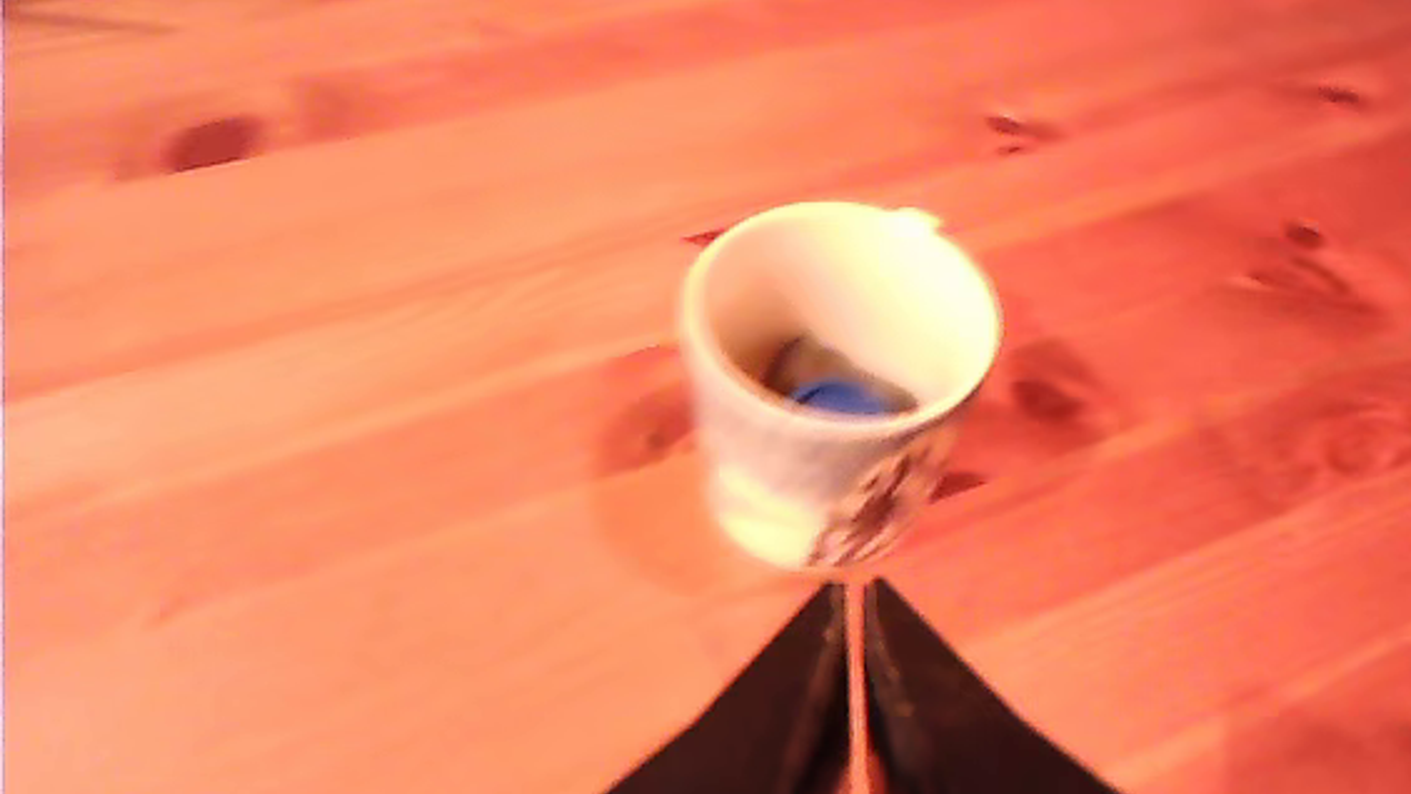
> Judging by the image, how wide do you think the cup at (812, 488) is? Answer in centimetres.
A gripper closing on the cup at (812, 488) needs an opening of about 7.4 centimetres.
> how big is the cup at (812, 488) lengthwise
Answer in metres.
The longest measurement of the cup at (812, 488) is around 0.105 metres.
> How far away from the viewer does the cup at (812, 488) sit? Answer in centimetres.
In camera coordinates, the cup at (812, 488) has a depth of 29.4 centimetres.
